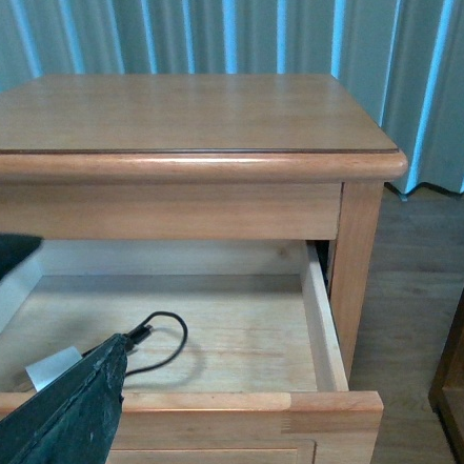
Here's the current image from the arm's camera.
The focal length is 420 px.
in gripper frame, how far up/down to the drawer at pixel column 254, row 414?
Down: 142 millimetres
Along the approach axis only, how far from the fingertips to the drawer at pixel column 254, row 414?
About 93 millimetres
